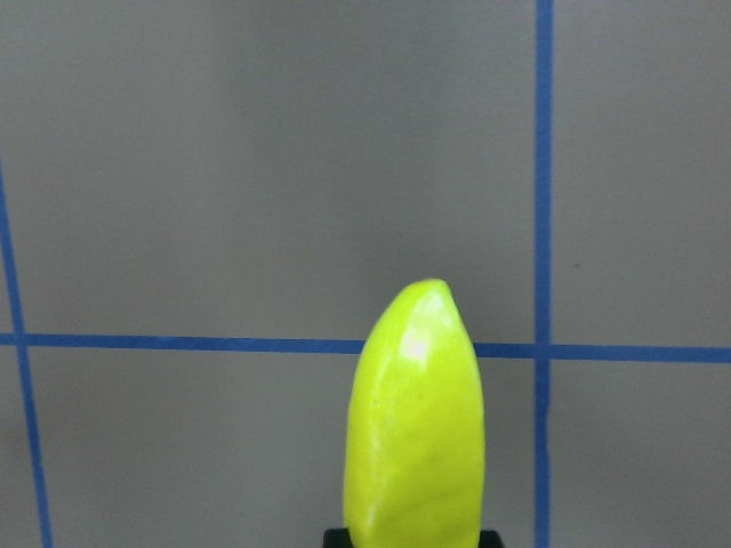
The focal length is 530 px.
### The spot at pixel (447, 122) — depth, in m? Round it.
Roughly 0.34 meters.

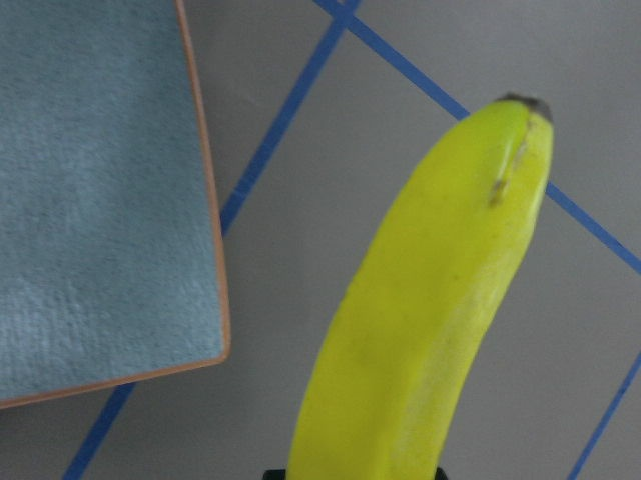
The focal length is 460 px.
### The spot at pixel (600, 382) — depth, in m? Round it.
Roughly 0.44 meters.

